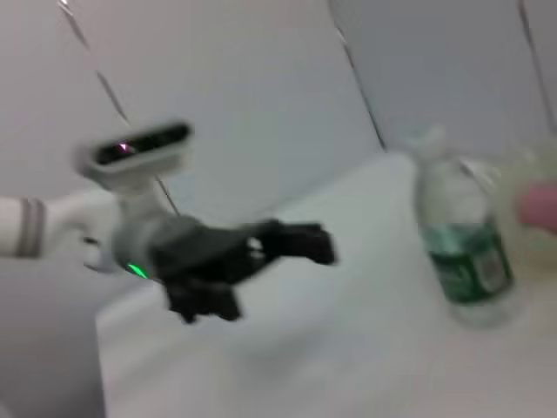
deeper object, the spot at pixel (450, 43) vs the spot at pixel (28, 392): the spot at pixel (28, 392)
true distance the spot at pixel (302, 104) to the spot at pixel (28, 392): 27 inches
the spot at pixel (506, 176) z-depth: 24 inches
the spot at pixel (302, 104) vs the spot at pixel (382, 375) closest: the spot at pixel (382, 375)
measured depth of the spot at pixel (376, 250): 26 inches
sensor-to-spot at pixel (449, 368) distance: 17 inches
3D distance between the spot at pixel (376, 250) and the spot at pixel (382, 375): 9 inches
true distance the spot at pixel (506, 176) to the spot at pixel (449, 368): 11 inches
